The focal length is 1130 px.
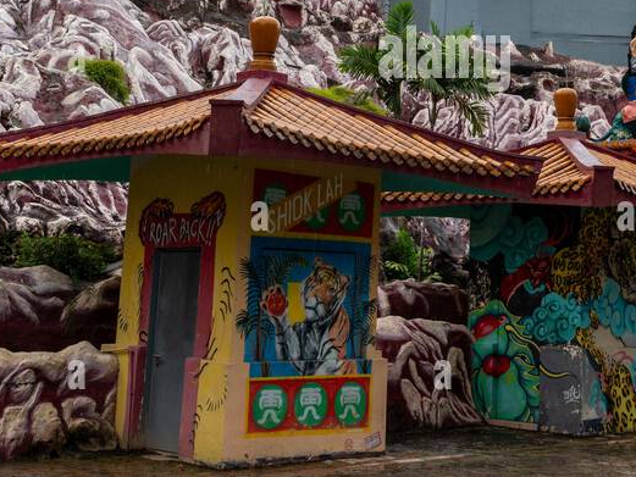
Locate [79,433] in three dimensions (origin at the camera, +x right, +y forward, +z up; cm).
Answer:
(-226, 1145, -185)

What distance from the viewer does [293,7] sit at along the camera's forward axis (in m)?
28.3

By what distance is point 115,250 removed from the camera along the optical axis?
48.8ft

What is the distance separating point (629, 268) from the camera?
1380 centimetres

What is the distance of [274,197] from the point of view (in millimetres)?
10964

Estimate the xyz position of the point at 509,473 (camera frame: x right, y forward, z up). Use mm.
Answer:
(1801, 10658, -2188)

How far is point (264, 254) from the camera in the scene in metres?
11.0

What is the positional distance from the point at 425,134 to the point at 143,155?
2.85m

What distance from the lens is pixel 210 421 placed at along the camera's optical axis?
35.6ft

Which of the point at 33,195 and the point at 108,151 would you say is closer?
the point at 108,151

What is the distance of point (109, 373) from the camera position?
38.5 feet

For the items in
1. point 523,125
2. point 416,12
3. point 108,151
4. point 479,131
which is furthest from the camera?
point 416,12

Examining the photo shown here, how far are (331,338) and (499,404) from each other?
375 cm

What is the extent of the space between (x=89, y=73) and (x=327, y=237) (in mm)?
9146

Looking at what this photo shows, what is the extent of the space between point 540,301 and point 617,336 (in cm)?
105

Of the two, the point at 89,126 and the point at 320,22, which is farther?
the point at 320,22

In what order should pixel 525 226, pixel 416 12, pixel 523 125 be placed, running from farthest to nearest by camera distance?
pixel 416 12 > pixel 523 125 > pixel 525 226

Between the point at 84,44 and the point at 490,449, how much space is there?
1134 cm

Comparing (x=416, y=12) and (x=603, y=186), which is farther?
(x=416, y=12)

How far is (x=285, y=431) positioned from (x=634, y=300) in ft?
17.0

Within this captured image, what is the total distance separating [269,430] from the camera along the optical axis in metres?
11.1

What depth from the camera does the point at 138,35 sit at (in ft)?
71.1

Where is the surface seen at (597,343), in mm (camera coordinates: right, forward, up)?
(3448, 13798, -1298)
